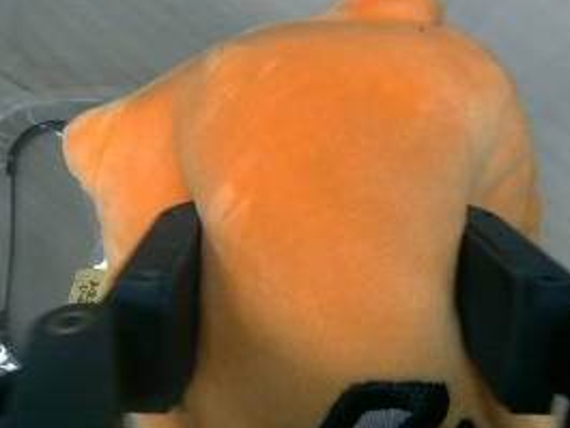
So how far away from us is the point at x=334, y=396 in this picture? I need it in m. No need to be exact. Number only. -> 0.08
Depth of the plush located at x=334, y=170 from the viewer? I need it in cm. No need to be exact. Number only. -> 9
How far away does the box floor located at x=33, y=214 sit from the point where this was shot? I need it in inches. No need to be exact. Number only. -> 8
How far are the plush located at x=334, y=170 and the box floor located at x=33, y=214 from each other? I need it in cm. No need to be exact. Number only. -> 16
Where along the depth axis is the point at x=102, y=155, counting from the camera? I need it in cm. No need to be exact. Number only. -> 12
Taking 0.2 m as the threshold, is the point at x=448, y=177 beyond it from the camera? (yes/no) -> no
